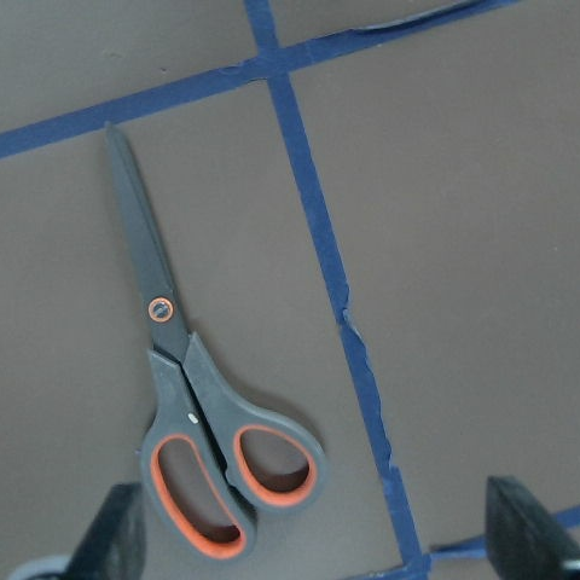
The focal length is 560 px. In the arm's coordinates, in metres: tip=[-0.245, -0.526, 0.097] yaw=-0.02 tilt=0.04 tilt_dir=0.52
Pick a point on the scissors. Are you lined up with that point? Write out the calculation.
Scissors: pixel (203, 419)
Spot straight below the gripper: (290, 401)
Offset right in the picture ~ -0.040 m
Offset up in the picture ~ -0.007 m
Picture right, in the arm's axes = (cos(yaw), sin(yaw)) = (cos(-0.02), sin(-0.02)) = (1.000, -0.020)
Picture up, in the arm's axes = (-sin(yaw), cos(yaw)) = (0.020, 1.000)
Move = offset right * picture right + offset up * picture up = -0.040 * (1.000, -0.020) + (-0.007) * (0.020, 1.000) = (-0.040, -0.006) m
Target = tip + move = (-0.245, -0.526) + (-0.040, -0.006) = (-0.285, -0.532) m
Distance to move = sqrt((-0.040)**2 + (-0.006)**2) = 0.040 m
Lined up (within 0.02 m)? 0.040 >= 0.02, so no
